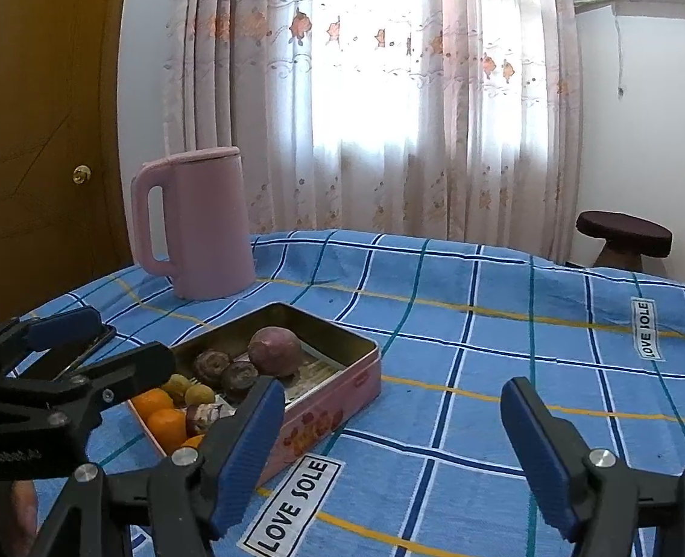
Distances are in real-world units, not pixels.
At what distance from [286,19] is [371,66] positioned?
1.255ft

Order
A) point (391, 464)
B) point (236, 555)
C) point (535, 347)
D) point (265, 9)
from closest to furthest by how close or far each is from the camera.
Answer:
point (236, 555) → point (391, 464) → point (535, 347) → point (265, 9)

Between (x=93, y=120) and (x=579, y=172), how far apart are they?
8.933ft

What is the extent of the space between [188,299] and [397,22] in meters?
1.325

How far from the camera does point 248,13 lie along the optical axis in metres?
0.940

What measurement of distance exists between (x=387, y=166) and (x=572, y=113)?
1.527m

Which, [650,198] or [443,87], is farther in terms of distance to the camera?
[650,198]

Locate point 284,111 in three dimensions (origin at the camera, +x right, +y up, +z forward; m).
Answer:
(-0.205, 0.548, 1.132)

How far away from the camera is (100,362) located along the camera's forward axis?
12.1 centimetres

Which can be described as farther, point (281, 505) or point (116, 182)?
point (116, 182)

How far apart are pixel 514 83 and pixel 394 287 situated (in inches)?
69.51

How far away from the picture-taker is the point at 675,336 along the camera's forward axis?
12.44 inches

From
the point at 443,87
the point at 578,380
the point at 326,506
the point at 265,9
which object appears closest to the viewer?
the point at 326,506

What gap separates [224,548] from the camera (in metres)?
0.178

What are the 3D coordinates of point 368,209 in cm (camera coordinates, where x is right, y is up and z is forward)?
(9.9, 26.9, 141.8)

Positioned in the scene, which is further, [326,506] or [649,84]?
[649,84]

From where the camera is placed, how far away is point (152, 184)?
459 millimetres

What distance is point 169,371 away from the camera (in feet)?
0.485

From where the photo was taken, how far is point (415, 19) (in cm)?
124.6

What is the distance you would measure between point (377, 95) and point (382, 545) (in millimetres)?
1419

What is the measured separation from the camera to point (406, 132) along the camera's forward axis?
1425 millimetres

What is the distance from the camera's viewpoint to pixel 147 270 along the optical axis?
49.1 centimetres

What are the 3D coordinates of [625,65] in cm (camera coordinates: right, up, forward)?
(181.5, 145.6, 160.7)
